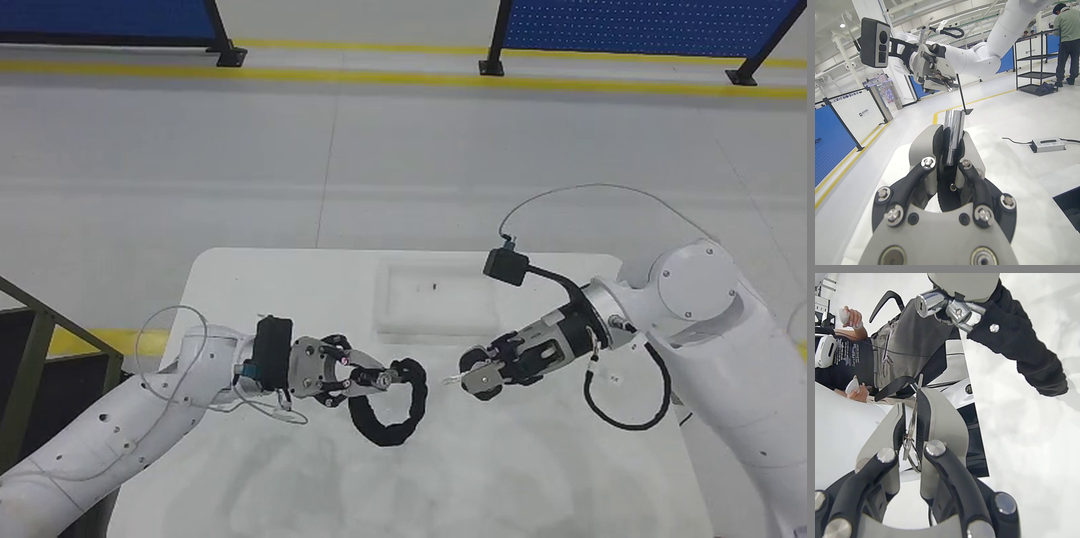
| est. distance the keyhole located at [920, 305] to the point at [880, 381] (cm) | 86.4 |
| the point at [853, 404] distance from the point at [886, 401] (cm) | 60.3 |
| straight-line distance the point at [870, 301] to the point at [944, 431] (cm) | 349.3 |
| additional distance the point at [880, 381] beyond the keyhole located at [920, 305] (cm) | 79.7 |
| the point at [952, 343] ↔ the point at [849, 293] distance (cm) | 419.3 |
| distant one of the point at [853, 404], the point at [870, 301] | point at [870, 301] |
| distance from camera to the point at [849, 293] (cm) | 386.2 |
